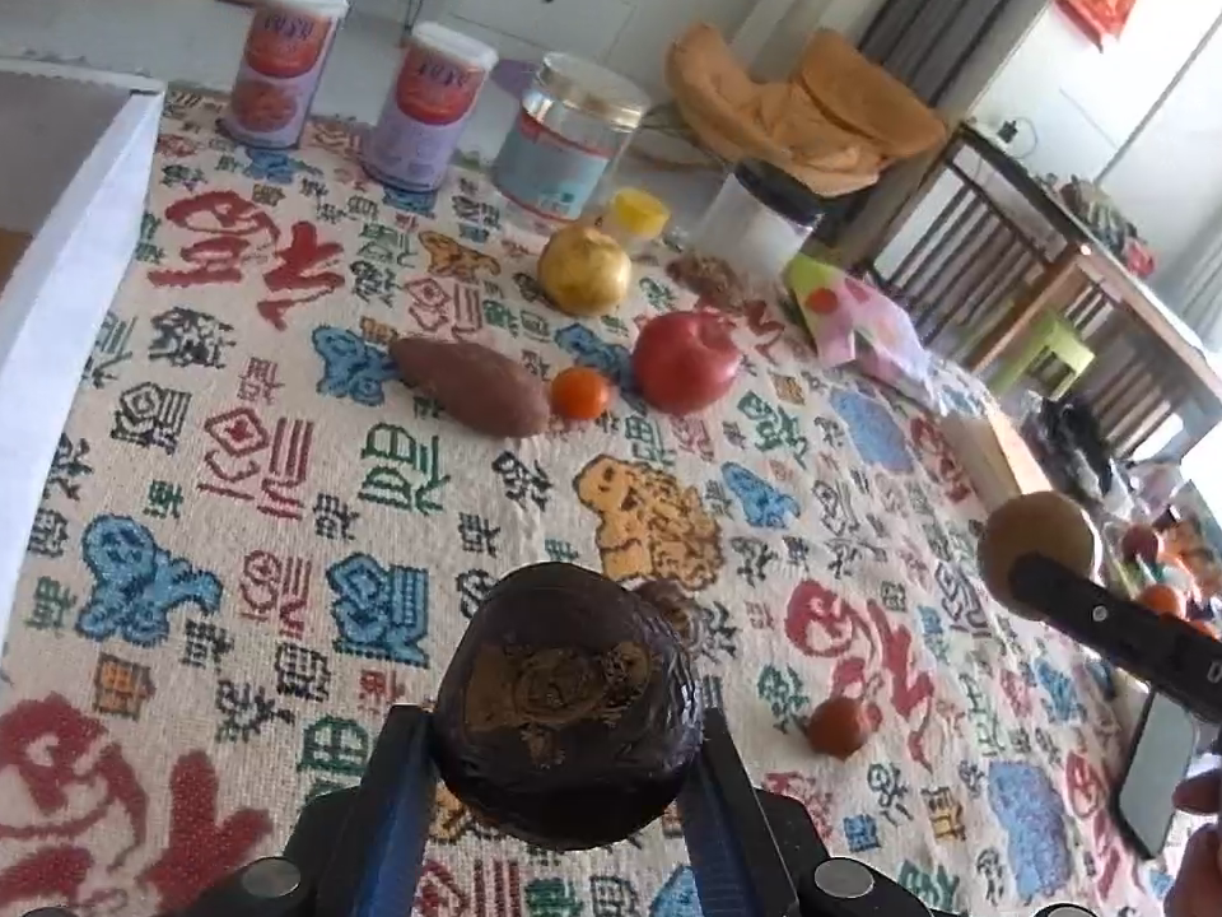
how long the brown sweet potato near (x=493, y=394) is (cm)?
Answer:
9.3
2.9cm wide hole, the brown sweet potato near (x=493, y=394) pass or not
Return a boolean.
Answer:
False
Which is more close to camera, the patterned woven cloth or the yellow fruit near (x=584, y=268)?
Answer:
patterned woven cloth
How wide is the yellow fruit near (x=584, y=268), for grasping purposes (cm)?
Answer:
6.3
